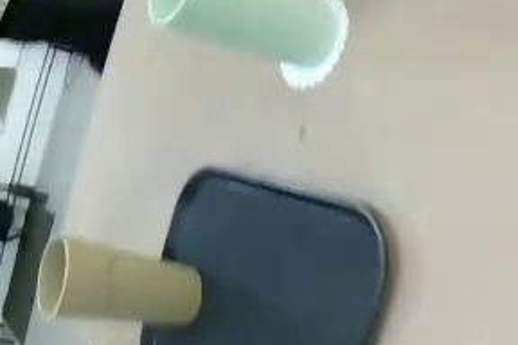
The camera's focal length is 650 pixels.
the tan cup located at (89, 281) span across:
68 mm
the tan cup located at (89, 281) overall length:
168 mm
